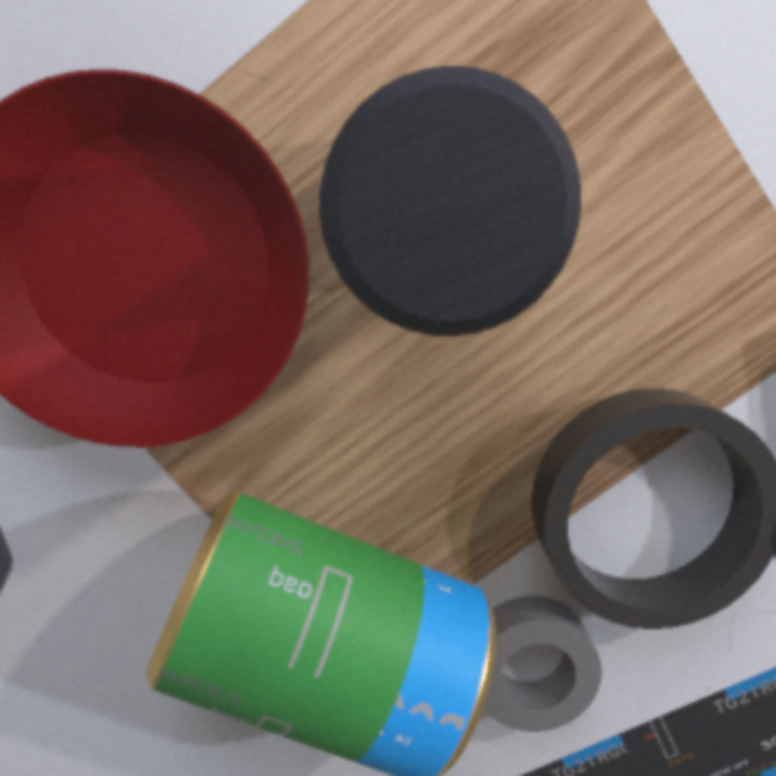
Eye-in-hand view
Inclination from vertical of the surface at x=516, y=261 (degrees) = 90
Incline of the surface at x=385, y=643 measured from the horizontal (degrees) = 38
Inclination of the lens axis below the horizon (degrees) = 75
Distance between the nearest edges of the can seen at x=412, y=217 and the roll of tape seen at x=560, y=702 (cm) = 15
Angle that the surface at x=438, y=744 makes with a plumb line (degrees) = 90
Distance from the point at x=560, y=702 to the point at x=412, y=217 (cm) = 24
